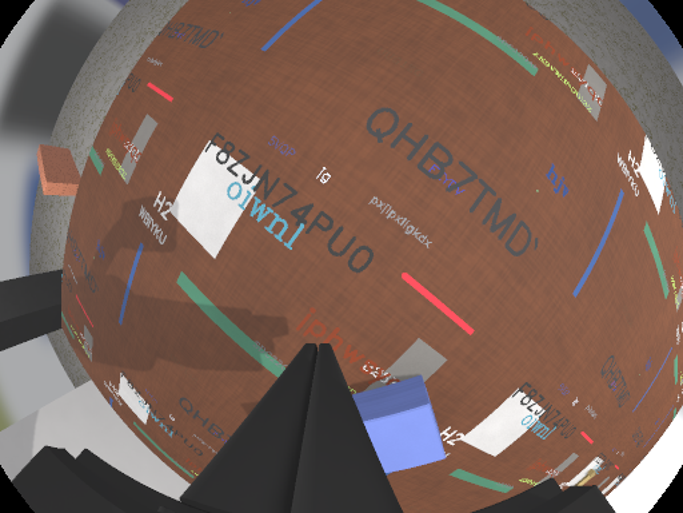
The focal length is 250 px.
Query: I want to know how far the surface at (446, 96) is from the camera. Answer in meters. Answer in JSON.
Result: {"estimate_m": 0.099}
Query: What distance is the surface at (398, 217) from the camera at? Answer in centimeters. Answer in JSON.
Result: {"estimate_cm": 11.0}
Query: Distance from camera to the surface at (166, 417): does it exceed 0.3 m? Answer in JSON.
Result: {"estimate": false}
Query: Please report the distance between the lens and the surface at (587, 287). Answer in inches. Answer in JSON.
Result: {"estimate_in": 3.8}
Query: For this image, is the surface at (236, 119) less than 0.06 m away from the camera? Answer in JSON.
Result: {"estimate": false}
